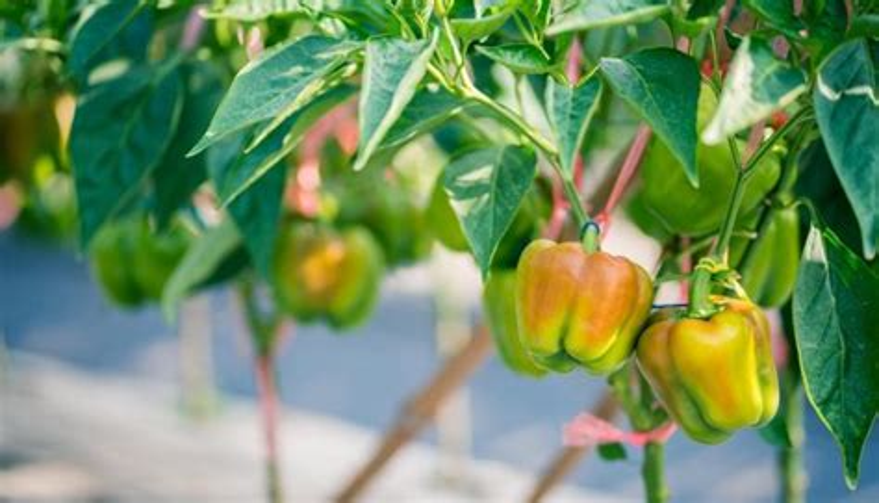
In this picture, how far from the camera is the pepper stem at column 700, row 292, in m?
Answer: 1.088 m
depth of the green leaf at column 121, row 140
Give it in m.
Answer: 1.295 m
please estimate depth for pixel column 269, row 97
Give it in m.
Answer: 0.992 m
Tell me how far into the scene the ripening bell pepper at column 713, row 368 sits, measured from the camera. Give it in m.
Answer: 1.085 m
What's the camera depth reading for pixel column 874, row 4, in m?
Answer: 1.043 m
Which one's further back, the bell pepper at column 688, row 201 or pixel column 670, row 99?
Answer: the bell pepper at column 688, row 201
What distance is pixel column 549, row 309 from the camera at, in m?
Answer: 1.107 m
